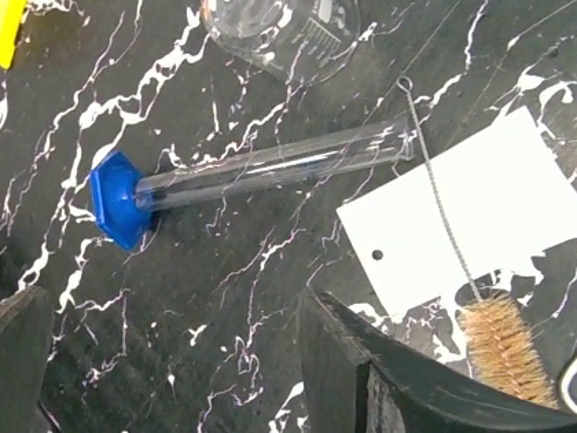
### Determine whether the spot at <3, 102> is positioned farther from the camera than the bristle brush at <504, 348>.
Yep

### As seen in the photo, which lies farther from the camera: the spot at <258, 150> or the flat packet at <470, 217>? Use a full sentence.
Of the pair the spot at <258, 150> and the flat packet at <470, 217>, the one farther out is the spot at <258, 150>.

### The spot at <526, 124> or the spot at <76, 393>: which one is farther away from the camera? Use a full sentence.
Seen from the camera, of the spot at <526, 124> and the spot at <76, 393> the further one is the spot at <76, 393>.

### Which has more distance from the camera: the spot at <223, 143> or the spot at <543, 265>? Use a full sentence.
In terms of distance to the camera, between the spot at <543, 265> and the spot at <223, 143> the larger belongs to the spot at <223, 143>.

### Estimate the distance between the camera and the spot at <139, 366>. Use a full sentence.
The distance between the lens and the spot at <139, 366> is 0.366 meters.

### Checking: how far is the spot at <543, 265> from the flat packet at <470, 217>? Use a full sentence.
A string stretched from the spot at <543, 265> to the flat packet at <470, 217> would measure 0.036 meters.

